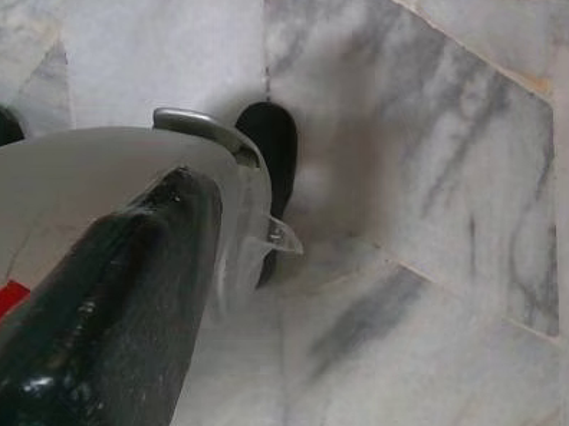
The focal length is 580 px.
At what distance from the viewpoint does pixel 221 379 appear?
672 mm

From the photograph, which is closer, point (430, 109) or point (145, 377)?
point (145, 377)

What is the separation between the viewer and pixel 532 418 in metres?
0.667

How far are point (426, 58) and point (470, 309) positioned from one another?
0.284m

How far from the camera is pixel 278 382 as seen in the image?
67.1 cm

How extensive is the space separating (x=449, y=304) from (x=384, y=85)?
0.836ft

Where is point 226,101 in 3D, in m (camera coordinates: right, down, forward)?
(-0.061, -0.119, 0.624)

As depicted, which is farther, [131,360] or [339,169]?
[339,169]

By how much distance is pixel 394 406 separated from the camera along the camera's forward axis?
0.670m

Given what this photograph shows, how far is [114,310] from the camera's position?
2.64 inches

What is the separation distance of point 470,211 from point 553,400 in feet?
0.802

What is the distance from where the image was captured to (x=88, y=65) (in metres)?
0.623

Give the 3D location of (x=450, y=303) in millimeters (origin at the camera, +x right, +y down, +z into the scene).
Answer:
(186, 102, 649)

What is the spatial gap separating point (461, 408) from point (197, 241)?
0.652m

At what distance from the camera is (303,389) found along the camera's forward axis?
0.671m

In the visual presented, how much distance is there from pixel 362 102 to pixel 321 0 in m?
0.116

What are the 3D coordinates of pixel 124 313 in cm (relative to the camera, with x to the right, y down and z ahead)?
(-1.7, 1.1, 6.8)

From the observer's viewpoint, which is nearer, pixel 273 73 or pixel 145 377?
pixel 145 377

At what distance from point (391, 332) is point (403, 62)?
29.8cm

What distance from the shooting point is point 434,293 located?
64.8cm

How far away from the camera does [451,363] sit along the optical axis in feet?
2.166
